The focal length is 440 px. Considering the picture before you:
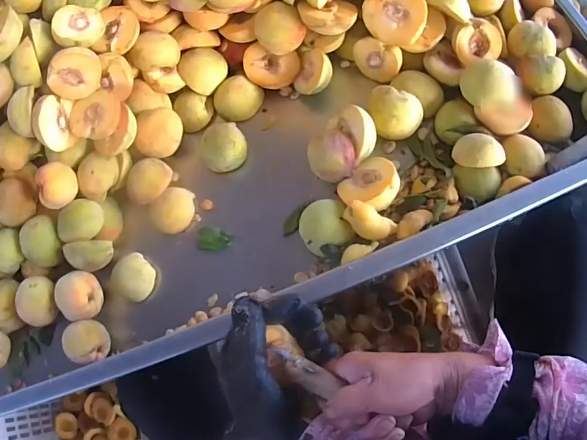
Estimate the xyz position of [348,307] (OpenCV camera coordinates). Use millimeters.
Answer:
(82, 129, 641)

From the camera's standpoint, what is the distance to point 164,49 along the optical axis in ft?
1.54

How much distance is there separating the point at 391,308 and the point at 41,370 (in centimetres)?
49.4

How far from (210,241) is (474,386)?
1.035ft

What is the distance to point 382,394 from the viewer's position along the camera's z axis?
0.997 ft

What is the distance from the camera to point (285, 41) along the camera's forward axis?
47.6 centimetres

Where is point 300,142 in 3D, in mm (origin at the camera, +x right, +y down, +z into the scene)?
(9, -93, 526)

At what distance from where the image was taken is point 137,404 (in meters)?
0.46

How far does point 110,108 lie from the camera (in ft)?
1.43

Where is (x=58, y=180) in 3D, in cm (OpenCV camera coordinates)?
(-26.2, -4.8, 44.3)

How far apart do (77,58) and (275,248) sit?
11.79 inches

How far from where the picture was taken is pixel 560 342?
14.77 inches

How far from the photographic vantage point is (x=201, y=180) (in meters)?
0.53

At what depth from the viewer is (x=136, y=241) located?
52.1 centimetres

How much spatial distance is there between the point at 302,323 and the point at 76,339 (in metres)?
0.26

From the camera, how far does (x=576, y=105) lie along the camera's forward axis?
0.45 meters
